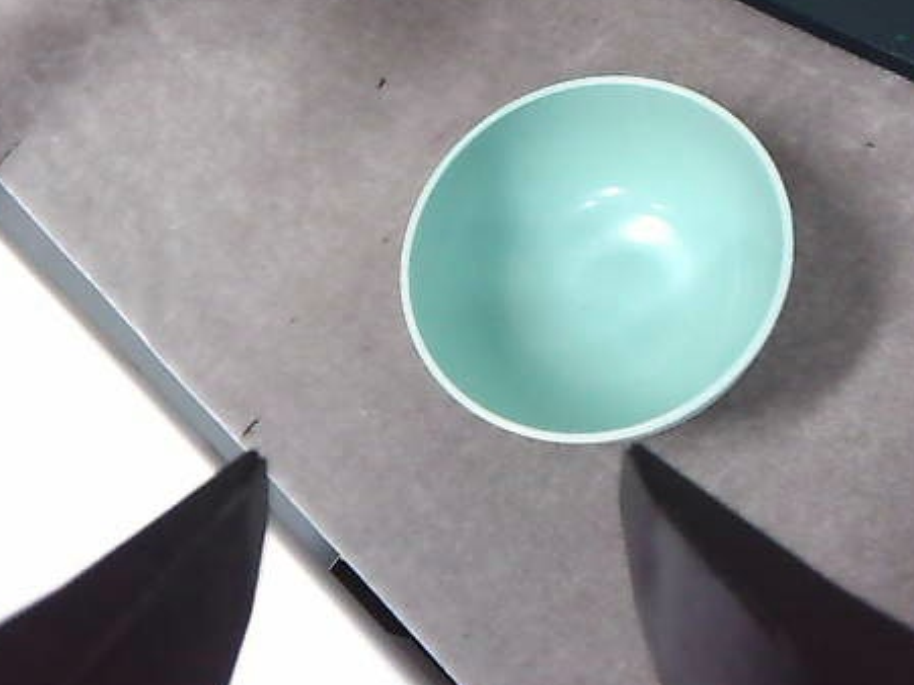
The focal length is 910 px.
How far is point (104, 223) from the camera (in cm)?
43.1
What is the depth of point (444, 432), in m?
0.331
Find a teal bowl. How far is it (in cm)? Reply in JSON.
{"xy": [598, 256], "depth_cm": 32.6}
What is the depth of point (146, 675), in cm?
8.4
